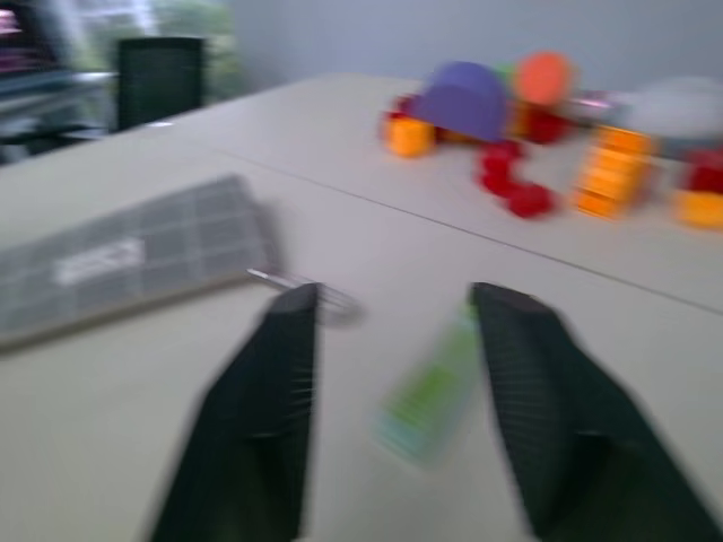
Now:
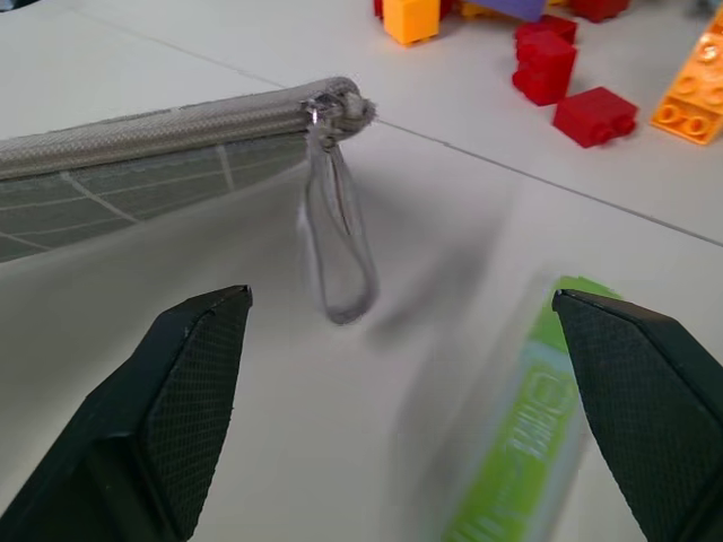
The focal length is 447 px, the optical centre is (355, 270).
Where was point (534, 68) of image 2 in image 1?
[490, 170]
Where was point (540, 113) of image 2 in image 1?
[495, 200]
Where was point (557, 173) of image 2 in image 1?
[500, 234]
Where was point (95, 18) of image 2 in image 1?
[182, 140]
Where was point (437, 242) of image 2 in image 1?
[409, 270]
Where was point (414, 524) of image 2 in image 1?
[368, 412]
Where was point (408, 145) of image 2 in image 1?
[397, 217]
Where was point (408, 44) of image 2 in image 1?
[407, 158]
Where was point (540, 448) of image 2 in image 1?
[455, 371]
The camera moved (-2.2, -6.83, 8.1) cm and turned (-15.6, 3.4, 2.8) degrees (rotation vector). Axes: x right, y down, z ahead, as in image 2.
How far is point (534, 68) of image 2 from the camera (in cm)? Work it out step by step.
Same point in image 1: (490, 170)
Lens distortion: small
With the camera's turn undone = (490, 170) rotated by (15.6, -3.4, -2.8) degrees = (466, 26)
Shift in x = 466 - 534 = -68 px
Pixels from centre = 466 - 355 = 111 px
Depth = (focal length * move right - pixels from centre * move ahead) / shift = (447 * (-2.2) - 111 * 8.1) / (-68) = (-983.4 - 899.1) / (-68) = -1882.5 / (-68) = 27.7 cm
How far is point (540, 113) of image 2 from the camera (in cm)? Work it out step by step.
Same point in image 1: (495, 200)
Lens distortion: small
With the camera's turn undone = (495, 200) rotated by (15.6, -3.4, -2.8) degrees = (470, 62)
Shift in x = 470 - 540 = -70 px
Pixels from centre = 470 - 355 = 115 px
Depth = (focal length * move right - pixels from centre * move ahead) / shift = (447 * (-2.2) - 115 * 8.1) / (-70) = (-983.4 - 931.5) / (-70) = -1914.9 / (-70) = 27.4 cm
